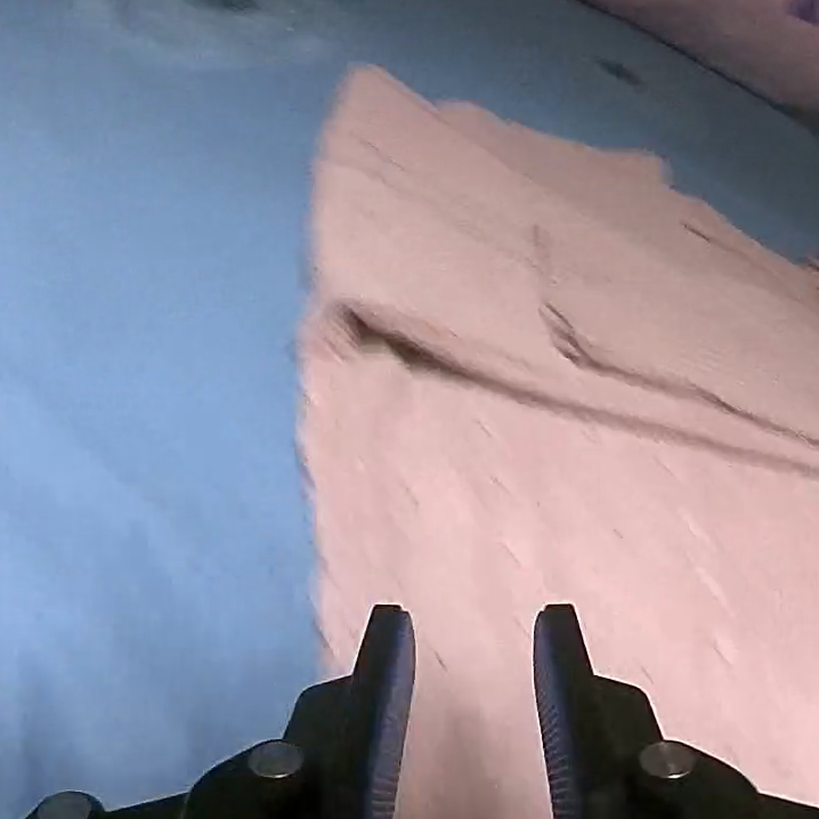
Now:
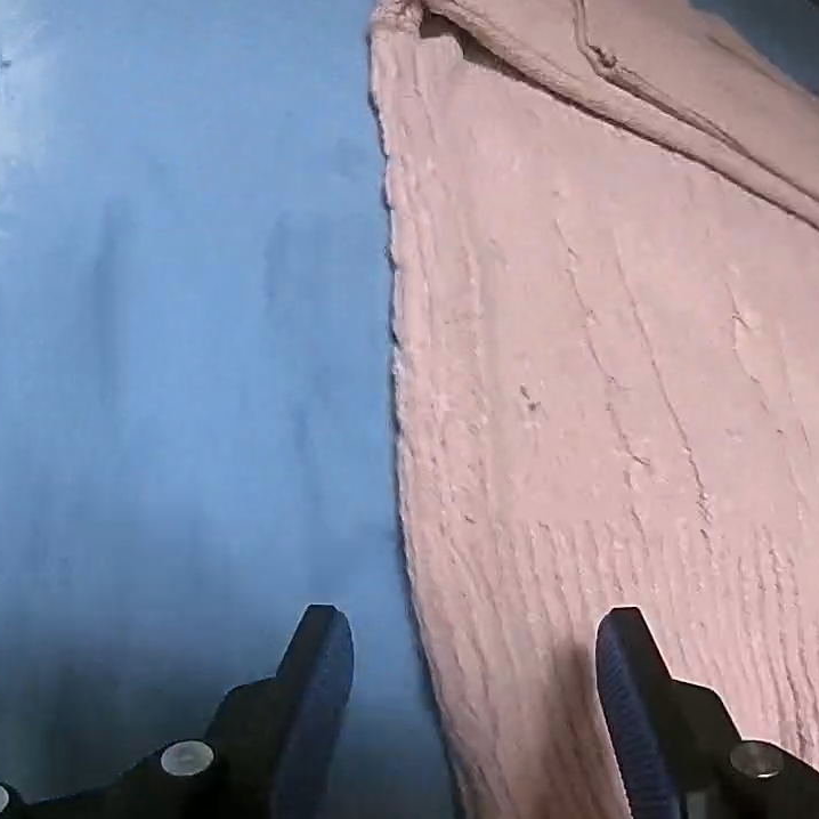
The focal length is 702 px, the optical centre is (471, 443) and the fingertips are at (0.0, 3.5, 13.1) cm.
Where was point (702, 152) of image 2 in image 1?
[676, 422]
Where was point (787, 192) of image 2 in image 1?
[773, 440]
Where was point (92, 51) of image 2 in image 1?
out of view
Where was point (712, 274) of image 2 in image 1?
[682, 599]
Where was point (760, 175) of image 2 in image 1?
[742, 429]
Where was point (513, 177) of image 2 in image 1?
[456, 543]
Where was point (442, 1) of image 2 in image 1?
[376, 312]
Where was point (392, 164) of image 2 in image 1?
[320, 564]
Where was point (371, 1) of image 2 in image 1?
[299, 300]
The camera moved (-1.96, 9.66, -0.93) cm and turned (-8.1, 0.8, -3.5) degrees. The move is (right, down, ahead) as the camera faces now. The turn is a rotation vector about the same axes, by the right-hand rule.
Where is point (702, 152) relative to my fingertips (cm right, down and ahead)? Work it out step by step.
In image 1: (676, 422)
Lens distortion: too large to triangulate
Estimated depth ≈ 27.6 cm
Right of the camera ≈ 10.1 cm
Down from the camera ≈ -12.7 cm
From the fingertips = (right, down, depth) - fingertips = (10.1, -12.7, 27.6) - (0.0, 3.5, 13.1) = (10.1, -16.2, 14.5) cm
Would the fingertips close on that exact spot? no
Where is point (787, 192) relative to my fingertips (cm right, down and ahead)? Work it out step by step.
In image 1: (773, 440)
Lens distortion: too large to triangulate
Estimated depth ≈ 29.3 cm
Right of the camera ≈ 15.0 cm
Down from the camera ≈ -11.9 cm
From the fingertips = (right, down, depth) - fingertips = (15.0, -11.9, 29.3) - (0.0, 3.5, 13.1) = (15.0, -15.4, 16.2) cm
Would the fingertips close on that exact spot? no
